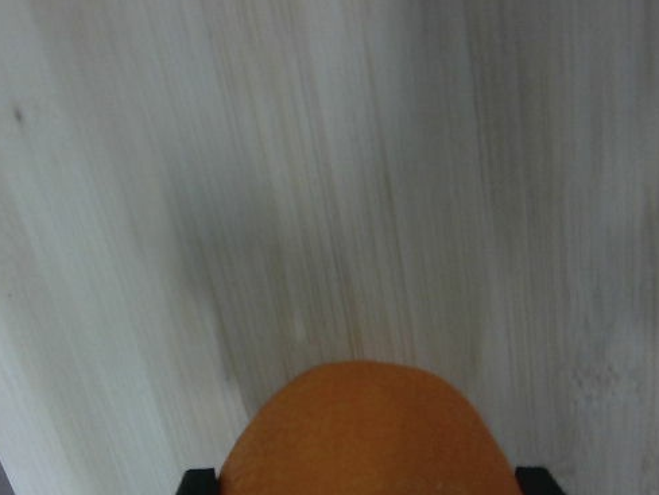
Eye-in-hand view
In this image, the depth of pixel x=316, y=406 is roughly 134 mm.
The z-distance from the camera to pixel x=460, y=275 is 160 mm.
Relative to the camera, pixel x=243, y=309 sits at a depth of 163 mm.
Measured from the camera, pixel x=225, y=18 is 141 mm away.
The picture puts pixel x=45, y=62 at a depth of 145 mm.
